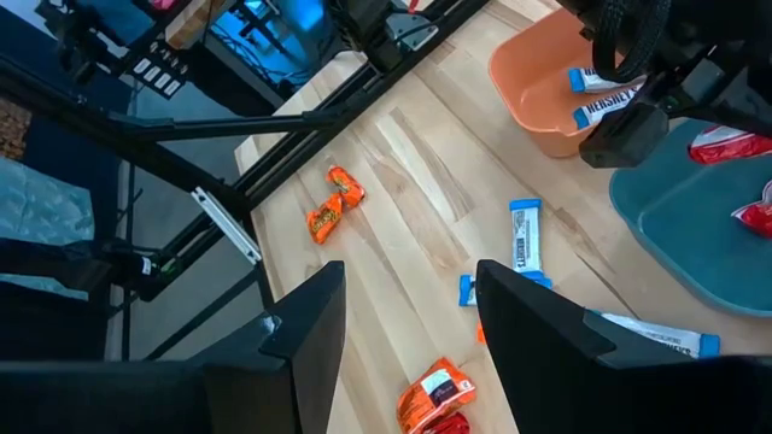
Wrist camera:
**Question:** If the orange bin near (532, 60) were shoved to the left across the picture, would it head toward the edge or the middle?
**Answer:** the middle

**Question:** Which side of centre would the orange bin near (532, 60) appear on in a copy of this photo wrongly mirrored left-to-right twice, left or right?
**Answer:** right

